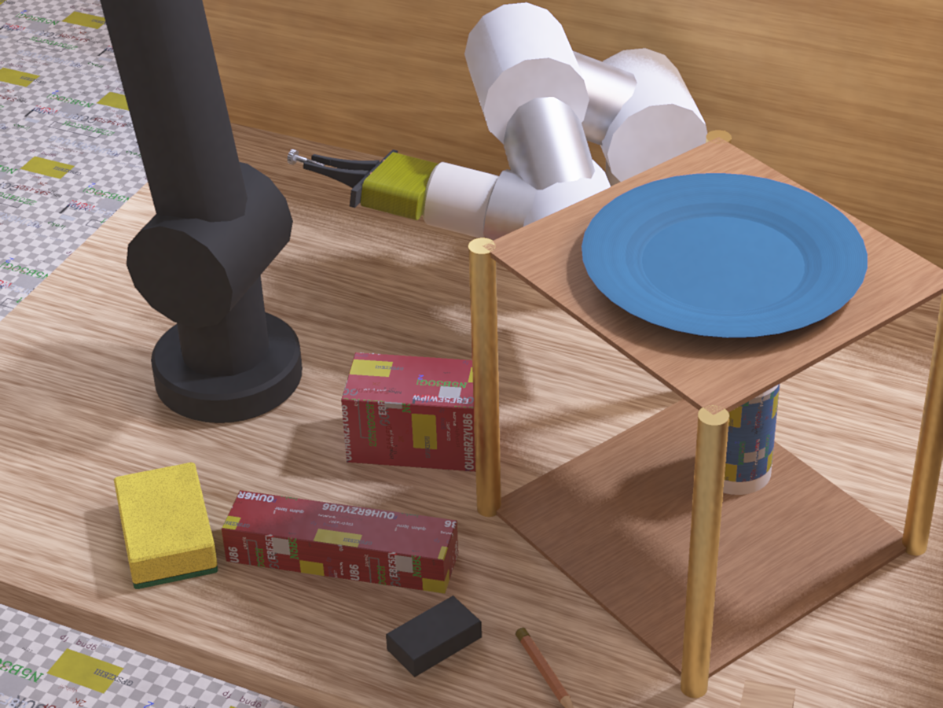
[request] Which one's further back, the sponge at pixel 165,525 or the spot at 787,162?
[reply] the spot at 787,162
[request] does the box at pixel 409,412 sit further than 82 centimetres away from the lens
[reply] yes
[request] Compute the norm of the vector from the sponge at pixel 165,525 to the plate at pixel 724,255. [centimetres] No need to be exact. Write numbers in words.
[reply] fifty-three centimetres
